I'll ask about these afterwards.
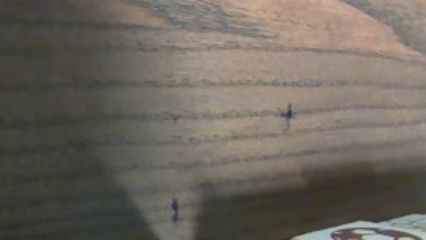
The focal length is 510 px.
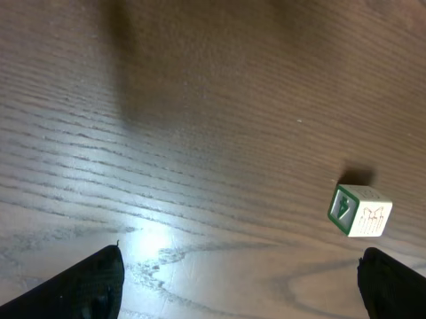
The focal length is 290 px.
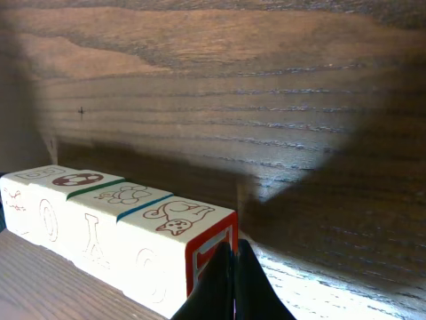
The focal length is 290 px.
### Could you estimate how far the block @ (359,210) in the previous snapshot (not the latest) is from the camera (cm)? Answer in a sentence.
The block @ (359,210) in the previous snapshot (not the latest) appears at a camera distance of 19.2 centimetres.

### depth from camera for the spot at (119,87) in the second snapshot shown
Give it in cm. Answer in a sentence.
Relative to the camera, the spot at (119,87) in the second snapshot shown sits at a depth of 16.6 centimetres.

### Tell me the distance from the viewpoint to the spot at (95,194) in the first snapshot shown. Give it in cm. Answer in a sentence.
The picture puts the spot at (95,194) in the first snapshot shown at a depth of 8.9 centimetres.

